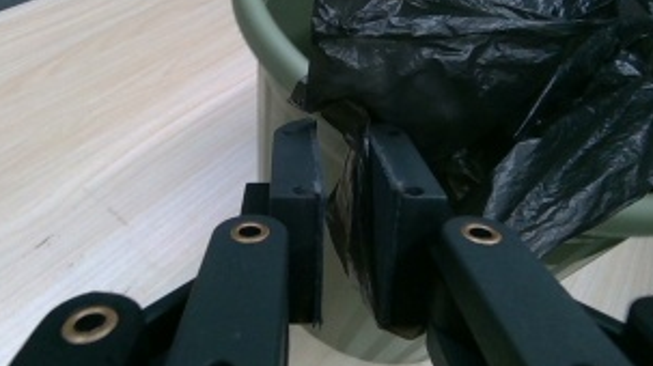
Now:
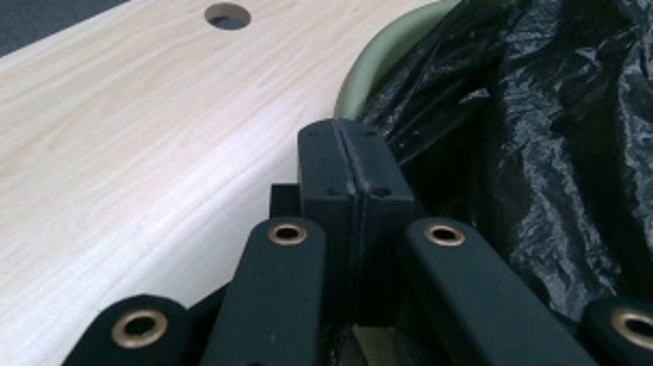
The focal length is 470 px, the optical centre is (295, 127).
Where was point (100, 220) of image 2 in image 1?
[91, 125]
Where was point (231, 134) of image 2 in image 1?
[210, 66]
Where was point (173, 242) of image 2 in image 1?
[153, 142]
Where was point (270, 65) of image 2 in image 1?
hidden
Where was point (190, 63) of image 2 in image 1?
[178, 13]
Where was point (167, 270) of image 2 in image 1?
[146, 162]
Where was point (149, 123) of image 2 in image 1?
[139, 57]
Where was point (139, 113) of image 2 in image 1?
[130, 49]
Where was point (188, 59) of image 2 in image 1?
[176, 10]
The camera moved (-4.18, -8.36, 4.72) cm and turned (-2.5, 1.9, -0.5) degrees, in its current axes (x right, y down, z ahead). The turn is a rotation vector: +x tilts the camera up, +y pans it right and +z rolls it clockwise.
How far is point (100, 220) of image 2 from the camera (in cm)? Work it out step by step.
Match in image 1: (91, 125)
Lens distortion: small
With the camera's turn undone = (91, 125) rotated by (2.5, -1.9, 0.5) degrees = (72, 102)
Disparity in y = 102 - 220 = -118 px
Pixels from centre = 102 - 127 = -25 px
Depth = (focal length * move down - pixels from centre * move ahead) / disparity = (470 * (-8.36) - (-25) * 4.72) / (-118) = (-3929.2 - (-118)) / (-118) = -3811.2 / (-118) = 32.3 cm
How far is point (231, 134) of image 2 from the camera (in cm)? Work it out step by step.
Match in image 1: (210, 66)
Lens distortion: small
With the camera's turn undone = (210, 66) rotated by (2.5, -1.9, 0.5) degrees = (194, 44)
Disparity in y = 44 - 134 = -90 px
Pixels from centre = 44 - 127 = -83 px
Depth = (focal length * move down - pixels from centre * move ahead) / disparity = (470 * (-8.36) - (-83) * 4.72) / (-90) = (-3929.2 - (-391.76)) / (-90) = -3537.44 / (-90) = 39.3 cm
